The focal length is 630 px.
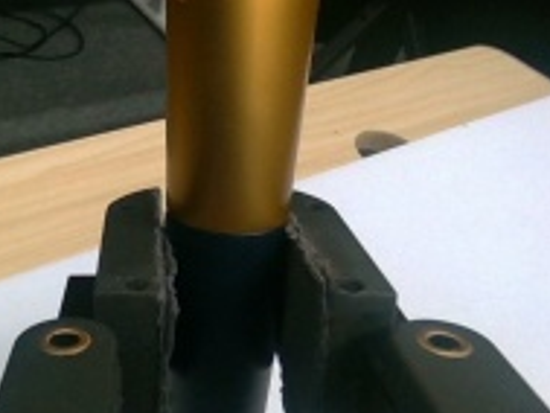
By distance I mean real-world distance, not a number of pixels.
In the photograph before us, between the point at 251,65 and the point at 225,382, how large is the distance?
47mm

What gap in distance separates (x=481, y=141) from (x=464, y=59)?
0.16 metres

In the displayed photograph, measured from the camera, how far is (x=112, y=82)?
1542 millimetres

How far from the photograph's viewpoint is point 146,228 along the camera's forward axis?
9.3 centimetres

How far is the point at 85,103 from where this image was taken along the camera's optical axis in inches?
57.28

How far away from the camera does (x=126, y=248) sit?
0.09m

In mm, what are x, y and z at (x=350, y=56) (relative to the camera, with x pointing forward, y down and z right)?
(1679, -384, 184)

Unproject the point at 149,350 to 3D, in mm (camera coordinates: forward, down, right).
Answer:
(77, 18, -16)

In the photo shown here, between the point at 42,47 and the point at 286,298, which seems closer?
the point at 286,298

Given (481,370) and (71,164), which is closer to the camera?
(481,370)

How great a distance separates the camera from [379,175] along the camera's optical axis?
0.40 m

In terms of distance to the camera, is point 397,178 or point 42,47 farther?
point 42,47

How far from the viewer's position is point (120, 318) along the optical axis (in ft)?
0.25

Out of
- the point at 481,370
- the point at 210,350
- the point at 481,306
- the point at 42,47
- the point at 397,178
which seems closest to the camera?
the point at 481,370

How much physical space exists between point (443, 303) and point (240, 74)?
0.28 meters

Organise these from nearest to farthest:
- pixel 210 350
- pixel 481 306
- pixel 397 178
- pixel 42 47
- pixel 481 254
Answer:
pixel 210 350
pixel 481 306
pixel 481 254
pixel 397 178
pixel 42 47

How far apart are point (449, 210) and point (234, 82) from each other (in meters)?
0.33

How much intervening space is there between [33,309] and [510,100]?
447mm

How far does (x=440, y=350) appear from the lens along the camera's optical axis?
0.07 m

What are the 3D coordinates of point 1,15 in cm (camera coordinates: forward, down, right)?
(161.1, -52.0, -74.1)

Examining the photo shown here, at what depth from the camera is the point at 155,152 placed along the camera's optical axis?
378mm

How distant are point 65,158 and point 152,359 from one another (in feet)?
0.97

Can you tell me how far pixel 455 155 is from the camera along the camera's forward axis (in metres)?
0.44
